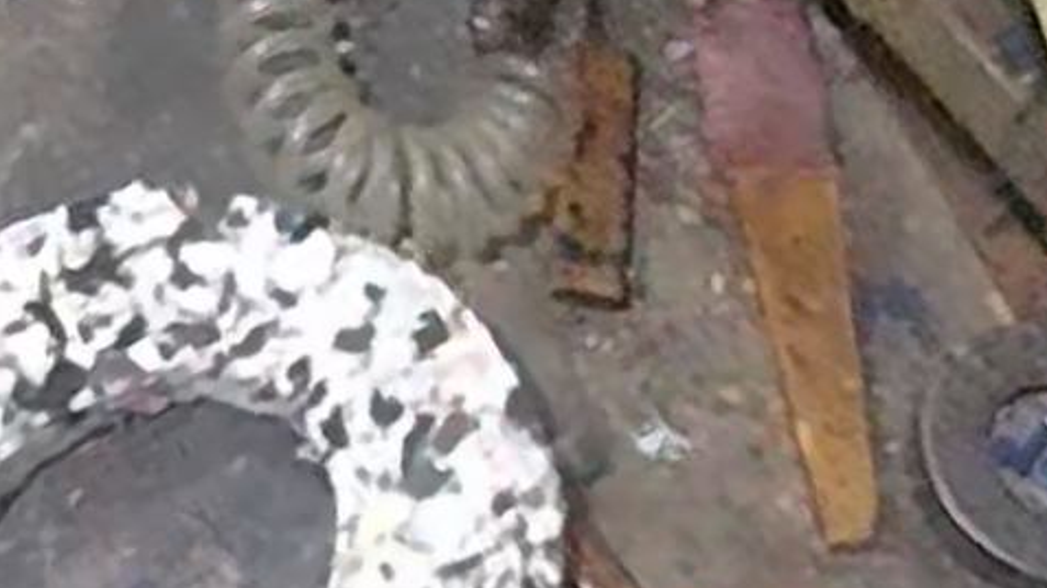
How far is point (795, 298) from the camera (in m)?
0.748
